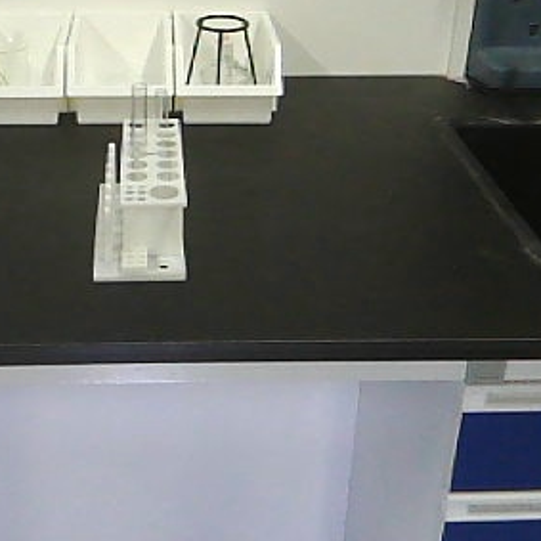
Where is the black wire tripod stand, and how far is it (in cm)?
(216, 23), 151.2 cm
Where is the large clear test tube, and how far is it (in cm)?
(140, 132), 106.4 cm
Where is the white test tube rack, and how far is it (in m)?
(138, 209), 0.976 m
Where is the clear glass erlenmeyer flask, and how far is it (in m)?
(220, 58), 1.450 m
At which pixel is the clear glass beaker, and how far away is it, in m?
(8, 52), 1.517 m
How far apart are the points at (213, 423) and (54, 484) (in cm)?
26.9
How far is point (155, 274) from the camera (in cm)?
100.2
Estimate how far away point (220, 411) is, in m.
1.40
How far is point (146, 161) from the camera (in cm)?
105.2
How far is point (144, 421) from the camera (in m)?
1.41
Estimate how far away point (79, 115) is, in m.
1.37
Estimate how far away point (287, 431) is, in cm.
141.9
